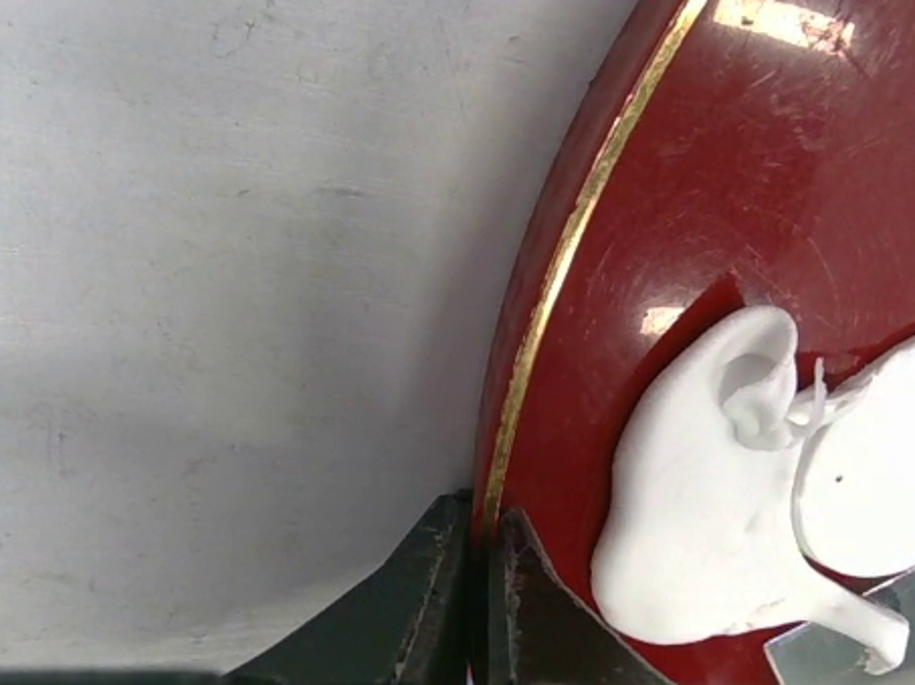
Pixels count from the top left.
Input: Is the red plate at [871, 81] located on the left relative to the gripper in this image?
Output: No.
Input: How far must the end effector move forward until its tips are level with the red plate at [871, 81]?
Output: Approx. 4.6 cm.
